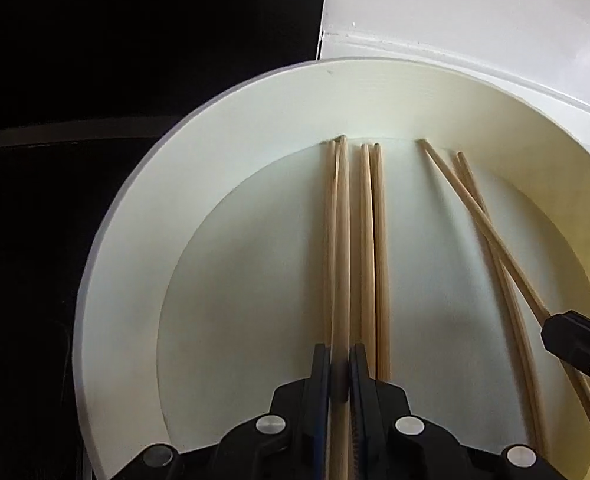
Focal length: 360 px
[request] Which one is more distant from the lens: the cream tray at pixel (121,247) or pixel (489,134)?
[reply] pixel (489,134)
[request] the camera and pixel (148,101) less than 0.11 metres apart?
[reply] no
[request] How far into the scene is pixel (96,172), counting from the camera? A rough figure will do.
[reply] 0.24 metres
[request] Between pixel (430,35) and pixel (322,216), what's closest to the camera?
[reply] pixel (322,216)
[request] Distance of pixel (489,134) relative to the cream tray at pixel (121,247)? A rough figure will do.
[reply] 0.22 metres
